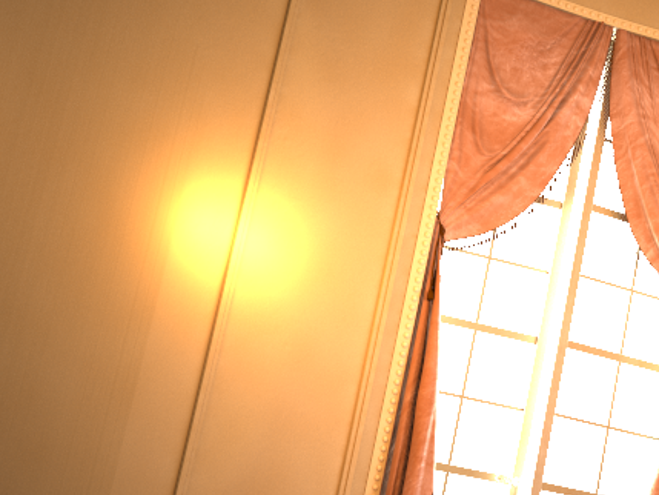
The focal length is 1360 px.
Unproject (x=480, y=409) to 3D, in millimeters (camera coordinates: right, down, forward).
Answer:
(641, 696, 5822)

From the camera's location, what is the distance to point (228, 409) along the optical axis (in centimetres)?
519

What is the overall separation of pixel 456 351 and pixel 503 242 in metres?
0.53

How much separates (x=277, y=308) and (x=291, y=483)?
2.21ft

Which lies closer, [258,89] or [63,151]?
[63,151]

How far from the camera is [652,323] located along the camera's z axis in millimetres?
5973

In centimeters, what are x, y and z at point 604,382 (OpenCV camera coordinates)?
(119, 59, 586)

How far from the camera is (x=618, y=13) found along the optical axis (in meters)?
6.01

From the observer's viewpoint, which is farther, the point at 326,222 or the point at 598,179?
the point at 598,179

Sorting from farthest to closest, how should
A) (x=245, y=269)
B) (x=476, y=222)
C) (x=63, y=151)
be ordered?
(x=476, y=222) > (x=245, y=269) > (x=63, y=151)

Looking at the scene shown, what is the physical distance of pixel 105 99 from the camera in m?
4.93

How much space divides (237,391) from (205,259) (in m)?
0.51

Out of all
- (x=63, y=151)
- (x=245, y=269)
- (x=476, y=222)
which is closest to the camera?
(x=63, y=151)

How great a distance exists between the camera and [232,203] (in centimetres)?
525

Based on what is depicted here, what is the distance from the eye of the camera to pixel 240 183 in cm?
527

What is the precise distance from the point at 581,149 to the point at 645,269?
0.60 m

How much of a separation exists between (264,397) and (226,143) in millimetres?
964

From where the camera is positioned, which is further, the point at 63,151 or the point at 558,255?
the point at 558,255

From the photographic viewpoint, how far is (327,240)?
545 cm

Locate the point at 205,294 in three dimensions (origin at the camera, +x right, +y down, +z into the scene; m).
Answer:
(-0.45, 0.17, 5.17)

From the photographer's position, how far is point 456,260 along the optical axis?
592cm

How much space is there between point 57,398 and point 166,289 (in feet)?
1.83

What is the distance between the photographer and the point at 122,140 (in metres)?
4.97
